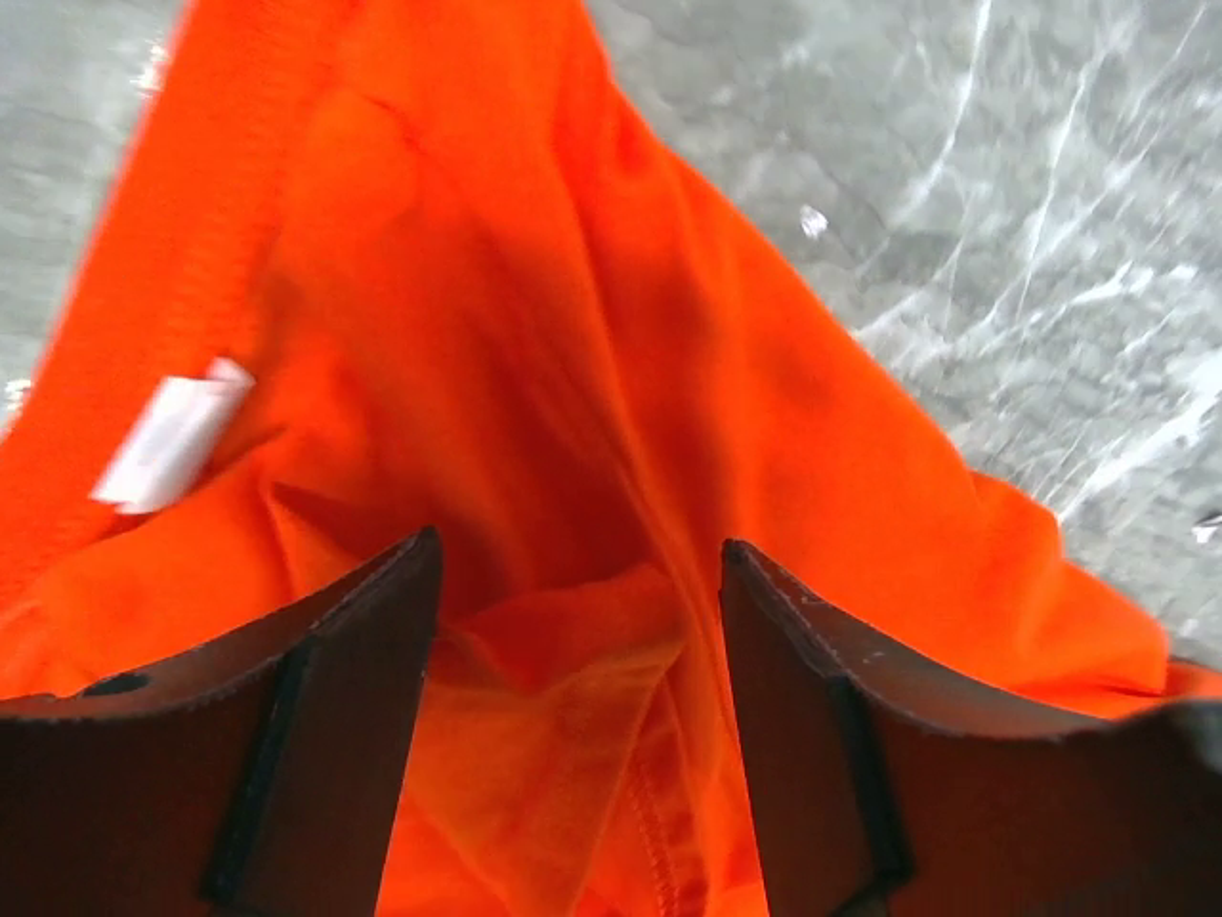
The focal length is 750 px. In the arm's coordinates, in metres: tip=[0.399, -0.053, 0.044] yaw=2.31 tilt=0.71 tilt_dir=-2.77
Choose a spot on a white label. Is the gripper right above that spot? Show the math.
White label: pixel (170, 430)
Spot straight below the gripper: (560, 528)
Error right in the picture ≈ -0.073 m
Error up in the picture ≈ 0.026 m
Picture right, in the arm's axes = (cos(yaw), sin(yaw)) = (cos(2.31), sin(2.31)) = (-0.674, 0.739)
Picture up, in the arm's axes = (-sin(yaw), cos(yaw)) = (-0.739, -0.674)
Move = error right · picture right + error up · picture up = -0.073 · (-0.674, 0.739) + 0.026 · (-0.739, -0.674) = (0.030, -0.071) m
Goal = tip + move = (0.399, -0.053) + (0.030, -0.071) = (0.429, -0.124) m
Length of the move = √(0.030² + (-0.071)²) = 0.077 m
Lined up (within 0.02 m)? 0.077 ≥ 0.02, so no
